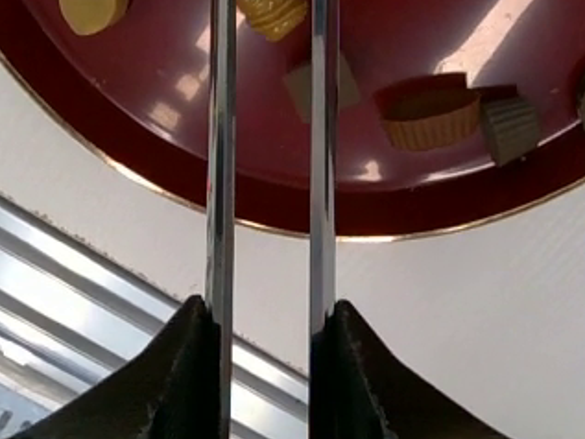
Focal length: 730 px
1. camera distance: point (x=582, y=353) less than point (x=456, y=410)? Write 1 for yes and 0 for no.
0
2. Need depth of point (x=43, y=150) from the camera. Give it in meters.
0.299 m.
3. quick q: point (x=427, y=419) under 0.16 m from the cam? Write 1 for yes and 0 for no.
1
4. 0.6 m — is point (x=397, y=177) closer than that to the camera? Write 1 for yes and 0 for no.
1
